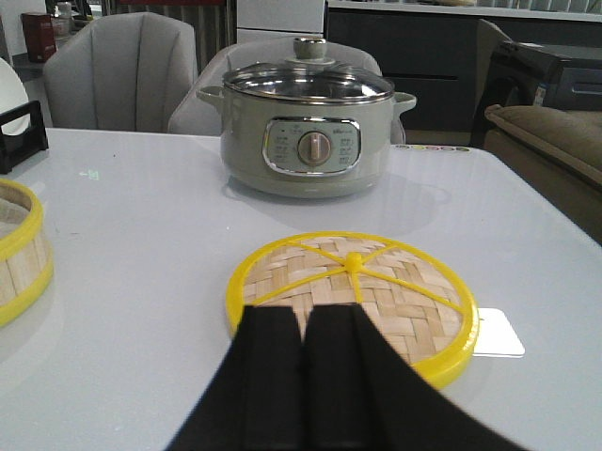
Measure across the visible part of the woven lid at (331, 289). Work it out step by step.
True size: about 21.4 cm
Edge pixels: (243, 263), (477, 332)
Apparent size = sqrt((477 - 243)^2 + (332 - 263)^2) = 244 px
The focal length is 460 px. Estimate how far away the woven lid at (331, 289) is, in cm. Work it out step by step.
Distance = focal length * true size / apparent size = 460 * 21.4 / 244 = 40.3 cm
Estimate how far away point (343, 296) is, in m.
0.377
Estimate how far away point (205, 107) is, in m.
0.953
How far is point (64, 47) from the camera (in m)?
1.412
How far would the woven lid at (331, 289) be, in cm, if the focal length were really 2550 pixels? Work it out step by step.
Distance = focal length * true size / apparent size = 2550 * 21.4 / 244 = 223.6 cm
